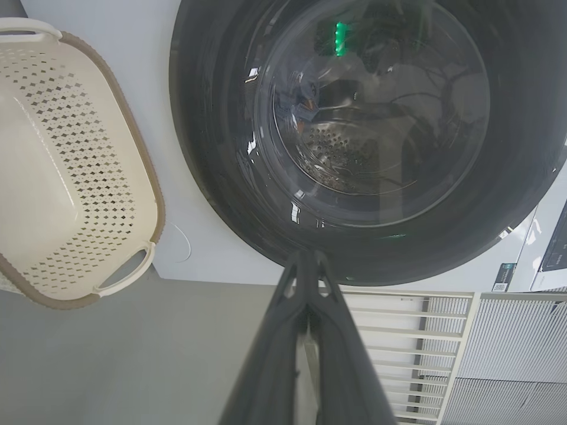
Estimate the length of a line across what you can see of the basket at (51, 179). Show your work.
Actual size: about 28.7 cm
Opposite edges: (51, 26), (51, 307)
Apparent size = 307 - 26 = 281 px
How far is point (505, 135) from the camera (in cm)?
32.1
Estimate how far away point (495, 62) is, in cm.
30.1
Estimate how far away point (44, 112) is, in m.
0.381
